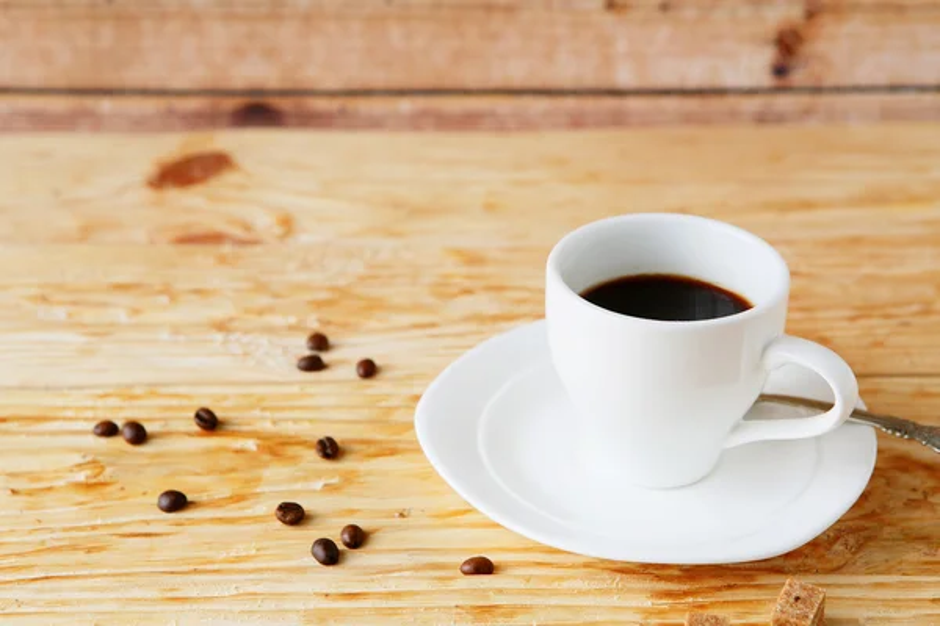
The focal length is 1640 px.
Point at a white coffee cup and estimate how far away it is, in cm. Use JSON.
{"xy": [677, 363], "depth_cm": 48.4}
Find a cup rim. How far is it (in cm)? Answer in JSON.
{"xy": [672, 323], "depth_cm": 47.8}
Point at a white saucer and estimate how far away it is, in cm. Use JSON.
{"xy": [616, 517], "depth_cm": 50.0}
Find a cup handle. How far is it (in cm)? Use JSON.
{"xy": [821, 368], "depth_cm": 48.5}
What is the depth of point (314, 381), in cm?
59.7
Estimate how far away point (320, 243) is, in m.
0.703
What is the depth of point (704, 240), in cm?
53.5
